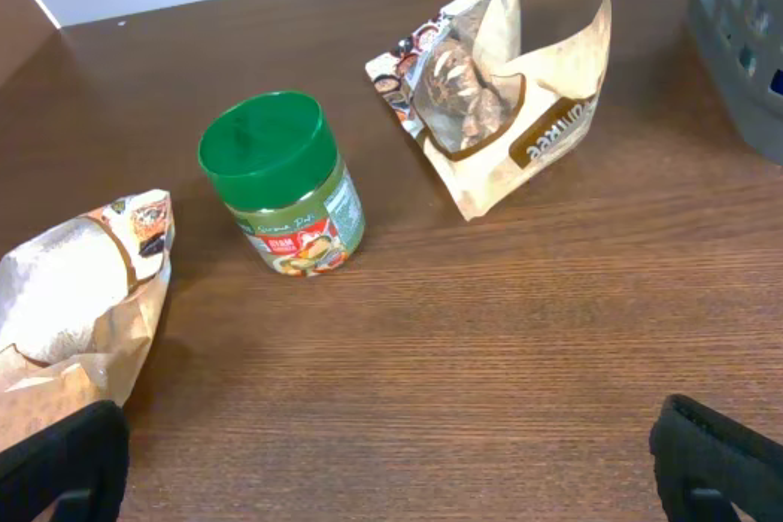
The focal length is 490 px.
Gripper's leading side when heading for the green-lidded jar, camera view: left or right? left
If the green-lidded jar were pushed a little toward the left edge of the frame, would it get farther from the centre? yes
